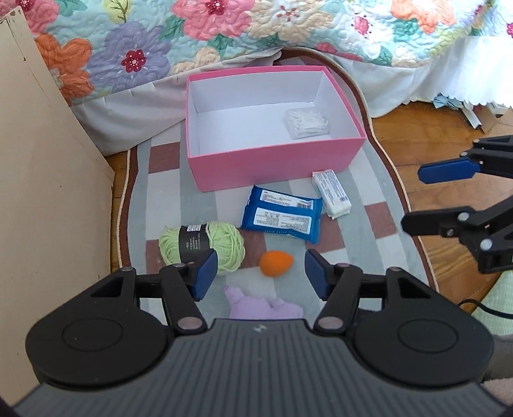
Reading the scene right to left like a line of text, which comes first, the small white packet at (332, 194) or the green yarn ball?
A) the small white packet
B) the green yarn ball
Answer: A) the small white packet
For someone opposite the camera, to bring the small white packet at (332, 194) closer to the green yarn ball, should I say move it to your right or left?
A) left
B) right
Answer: B) right
